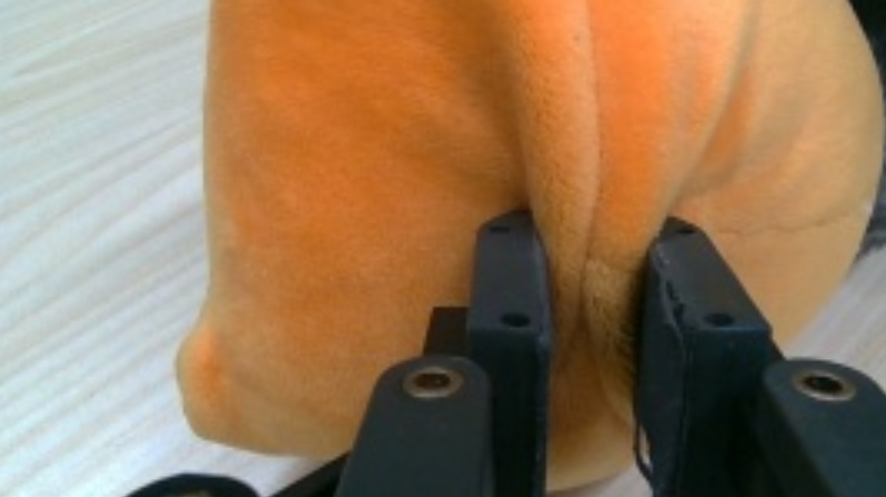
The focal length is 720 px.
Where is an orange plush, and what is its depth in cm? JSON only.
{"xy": [517, 88], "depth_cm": 9.2}
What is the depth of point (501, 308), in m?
0.079
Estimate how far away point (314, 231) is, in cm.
10.2
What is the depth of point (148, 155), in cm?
21.3
